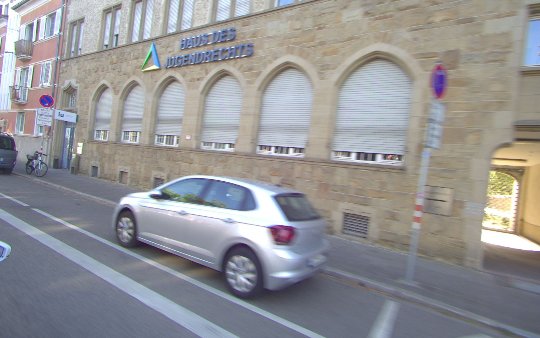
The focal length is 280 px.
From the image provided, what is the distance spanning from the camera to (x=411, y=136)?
673 cm

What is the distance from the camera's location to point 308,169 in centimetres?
803

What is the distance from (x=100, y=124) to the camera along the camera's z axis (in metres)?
14.8

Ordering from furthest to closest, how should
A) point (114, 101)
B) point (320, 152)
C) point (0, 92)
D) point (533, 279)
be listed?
point (0, 92)
point (114, 101)
point (320, 152)
point (533, 279)

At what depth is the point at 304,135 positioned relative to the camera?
8463mm

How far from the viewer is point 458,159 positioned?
6.15m

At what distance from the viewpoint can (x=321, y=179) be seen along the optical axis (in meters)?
7.81

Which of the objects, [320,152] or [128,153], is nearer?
[320,152]

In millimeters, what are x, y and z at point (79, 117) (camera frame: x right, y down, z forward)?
(-10770, -3189, 15554)

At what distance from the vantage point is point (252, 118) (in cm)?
920

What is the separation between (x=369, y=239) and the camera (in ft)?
23.3

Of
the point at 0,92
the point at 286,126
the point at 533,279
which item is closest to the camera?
the point at 533,279

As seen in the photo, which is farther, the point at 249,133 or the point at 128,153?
the point at 128,153

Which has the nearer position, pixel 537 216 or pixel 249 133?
pixel 249 133

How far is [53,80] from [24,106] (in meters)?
4.93

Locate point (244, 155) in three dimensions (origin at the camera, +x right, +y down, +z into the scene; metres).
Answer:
(-0.88, -0.69, 9.22)

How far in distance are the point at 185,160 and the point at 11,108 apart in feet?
66.6

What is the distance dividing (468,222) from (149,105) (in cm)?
1209

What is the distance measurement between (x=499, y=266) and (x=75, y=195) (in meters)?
12.6

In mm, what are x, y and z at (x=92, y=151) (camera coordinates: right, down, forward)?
(-9382, -1252, 14554)

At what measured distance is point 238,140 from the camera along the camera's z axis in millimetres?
9484

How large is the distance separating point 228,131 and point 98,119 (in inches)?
364

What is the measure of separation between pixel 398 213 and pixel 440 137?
2.42 meters
